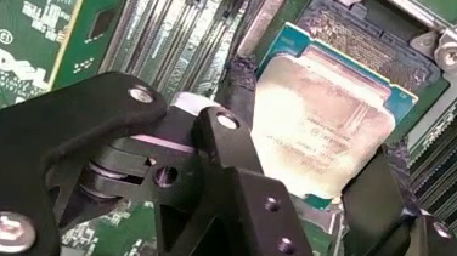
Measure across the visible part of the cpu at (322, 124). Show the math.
Real size ≈ 4.2 cm
Opposite edges: (256, 85), (371, 154)
Size in the image = √((371 − 256)² + (154 − 85)²) = 134 px
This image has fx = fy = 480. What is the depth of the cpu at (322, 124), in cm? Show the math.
Distance = focal length × real size ÷ size in the image = 480 × 4.2 ÷ 134 = 15.0 cm
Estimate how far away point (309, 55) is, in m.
0.138
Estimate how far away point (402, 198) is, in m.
0.130
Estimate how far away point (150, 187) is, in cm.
10.5
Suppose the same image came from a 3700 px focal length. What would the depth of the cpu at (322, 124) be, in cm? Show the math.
Distance = focal length × real size ÷ size in the image = 3700 × 4.2 ÷ 134 = 116.0 cm
